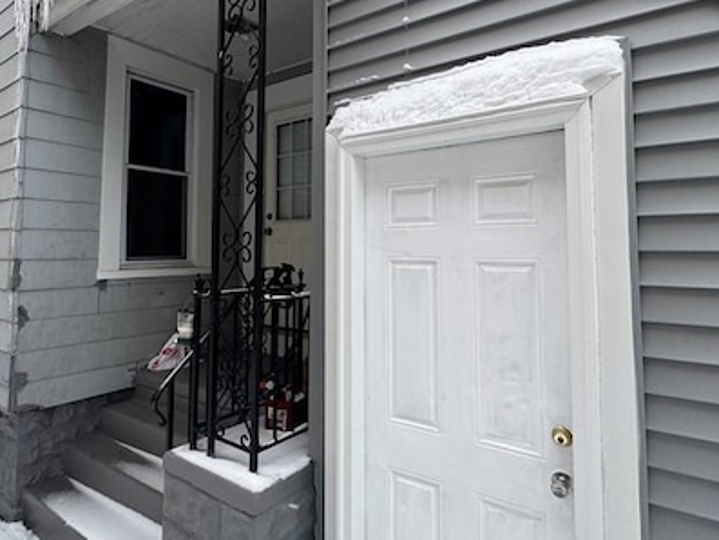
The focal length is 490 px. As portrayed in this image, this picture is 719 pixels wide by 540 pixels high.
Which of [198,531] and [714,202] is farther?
[198,531]

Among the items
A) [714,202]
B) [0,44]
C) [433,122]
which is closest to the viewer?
[714,202]

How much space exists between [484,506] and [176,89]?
3682mm

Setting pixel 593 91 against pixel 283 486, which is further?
pixel 283 486

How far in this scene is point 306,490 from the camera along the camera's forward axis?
226 cm

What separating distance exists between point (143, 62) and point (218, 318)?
244 cm

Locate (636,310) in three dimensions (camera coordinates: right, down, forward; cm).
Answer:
(81, 11, 150)

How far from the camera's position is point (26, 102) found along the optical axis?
9.95ft

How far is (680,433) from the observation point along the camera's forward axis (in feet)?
4.81

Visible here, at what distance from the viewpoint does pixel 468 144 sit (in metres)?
1.84

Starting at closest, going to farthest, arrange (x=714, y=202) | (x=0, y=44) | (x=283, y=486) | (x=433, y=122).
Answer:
(x=714, y=202) → (x=433, y=122) → (x=283, y=486) → (x=0, y=44)

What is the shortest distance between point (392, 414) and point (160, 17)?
289 centimetres

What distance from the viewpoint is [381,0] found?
2.02 m

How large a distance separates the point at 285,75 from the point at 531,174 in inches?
112

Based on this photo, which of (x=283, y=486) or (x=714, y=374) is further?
(x=283, y=486)

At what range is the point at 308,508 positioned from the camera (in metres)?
2.27

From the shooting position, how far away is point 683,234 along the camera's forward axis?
1.43 metres

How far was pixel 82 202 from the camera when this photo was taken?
3.35m

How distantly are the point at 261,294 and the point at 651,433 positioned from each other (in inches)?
59.5

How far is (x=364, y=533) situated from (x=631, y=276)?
1493 mm

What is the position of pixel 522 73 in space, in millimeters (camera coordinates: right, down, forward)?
(546, -667, 1622)

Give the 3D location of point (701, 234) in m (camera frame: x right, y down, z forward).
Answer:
(0.95, -0.11, 1.41)

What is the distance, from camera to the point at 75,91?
328 centimetres
